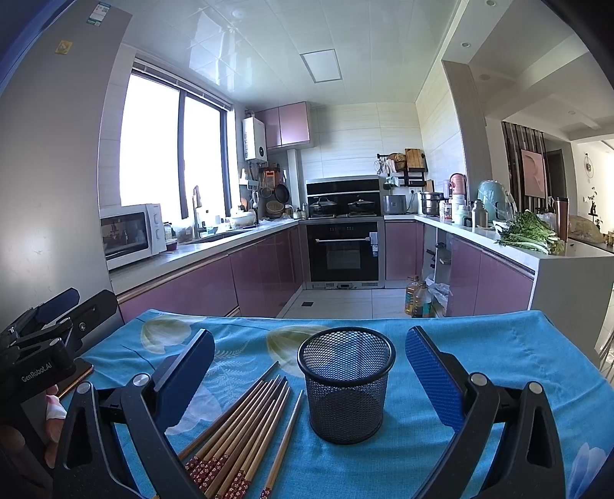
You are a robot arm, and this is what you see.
the oven near <344, 248> width across (centimetres) ... 80.5
the oven near <344, 248> or the wooden chopstick near <276, 466> farther away ... oven
the microwave near <133, 231> z-depth (centimetres) ... 78.0
